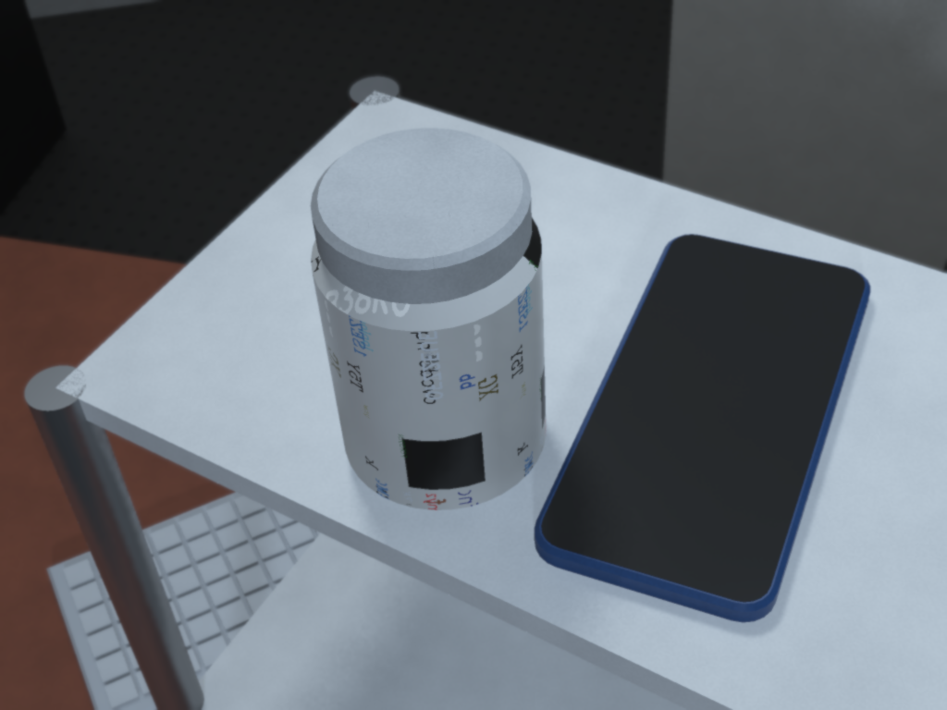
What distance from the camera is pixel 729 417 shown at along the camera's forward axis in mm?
407

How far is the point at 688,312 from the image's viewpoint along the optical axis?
43.8cm

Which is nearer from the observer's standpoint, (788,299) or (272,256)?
(788,299)

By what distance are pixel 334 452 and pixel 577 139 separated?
214.9 cm

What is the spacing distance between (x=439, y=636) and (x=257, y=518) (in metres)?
0.316

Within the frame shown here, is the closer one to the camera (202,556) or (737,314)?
(737,314)

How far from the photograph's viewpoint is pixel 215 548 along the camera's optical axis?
2.861 ft

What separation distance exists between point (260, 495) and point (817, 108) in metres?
1.791

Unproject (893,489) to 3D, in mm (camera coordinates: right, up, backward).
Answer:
(121, -39, -395)

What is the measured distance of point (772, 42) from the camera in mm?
2000

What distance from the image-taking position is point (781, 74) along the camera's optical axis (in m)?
2.033

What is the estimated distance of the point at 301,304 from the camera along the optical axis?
463 millimetres

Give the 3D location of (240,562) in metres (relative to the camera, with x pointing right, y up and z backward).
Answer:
(-0.146, -0.130, -0.863)

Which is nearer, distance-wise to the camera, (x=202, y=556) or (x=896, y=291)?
(x=896, y=291)

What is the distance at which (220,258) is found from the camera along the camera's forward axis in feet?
1.579

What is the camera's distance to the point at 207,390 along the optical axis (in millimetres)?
437

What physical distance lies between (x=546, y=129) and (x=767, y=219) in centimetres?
208.8
